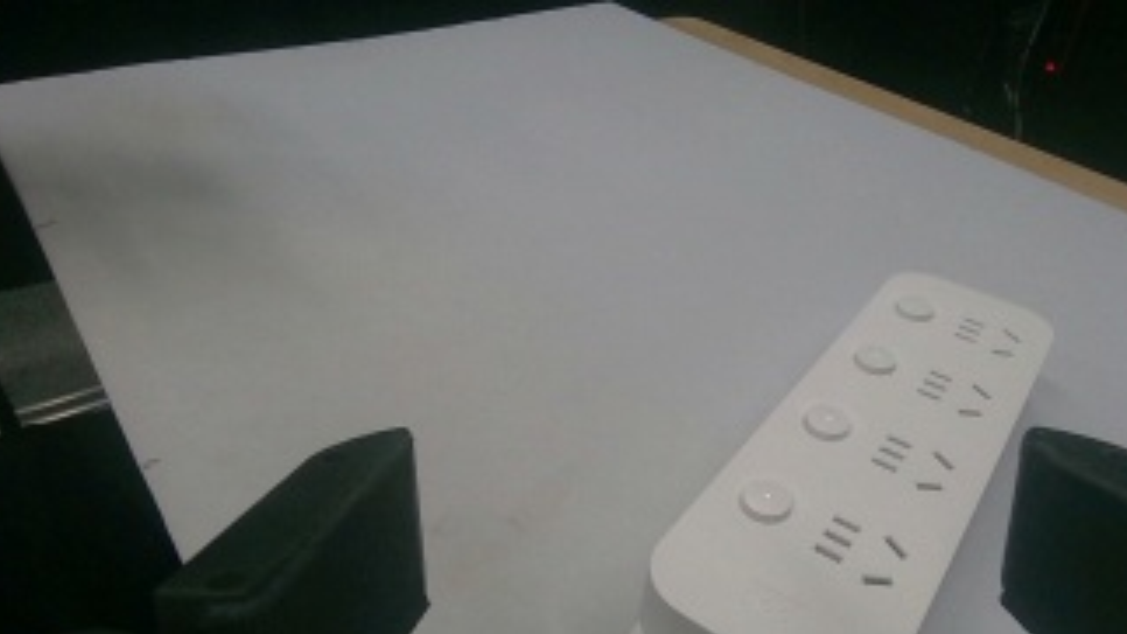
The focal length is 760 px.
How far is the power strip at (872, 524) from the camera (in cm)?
20.8
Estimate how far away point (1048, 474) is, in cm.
8.8
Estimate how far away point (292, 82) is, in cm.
52.8
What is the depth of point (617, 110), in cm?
52.8
